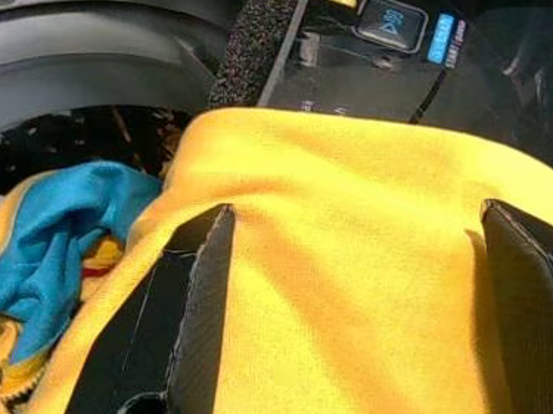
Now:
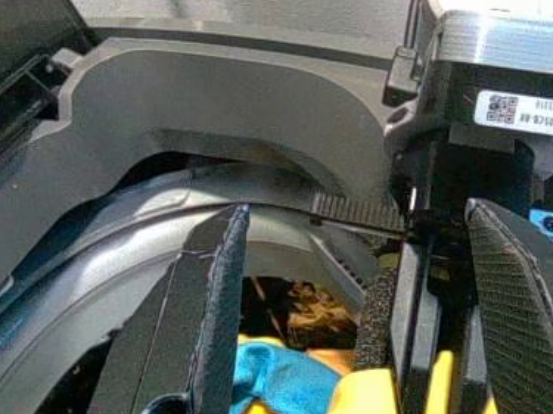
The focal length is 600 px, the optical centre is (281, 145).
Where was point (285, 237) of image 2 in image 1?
[149, 48]
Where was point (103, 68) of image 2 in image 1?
out of view
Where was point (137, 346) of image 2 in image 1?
on the gripper
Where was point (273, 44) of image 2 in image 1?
out of view
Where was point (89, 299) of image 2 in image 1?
out of view
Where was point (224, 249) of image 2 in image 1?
on the gripper
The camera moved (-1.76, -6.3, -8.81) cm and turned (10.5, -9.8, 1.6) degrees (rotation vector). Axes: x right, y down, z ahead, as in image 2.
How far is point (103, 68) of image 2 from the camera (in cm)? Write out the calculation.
Match in image 1: out of view, so can't triangulate
Depth by eye ≈ 42.4 cm
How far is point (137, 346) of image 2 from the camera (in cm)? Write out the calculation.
Match in image 1: it moves with the camera, so can't triangulate
Depth by eye ≈ 7.6 cm
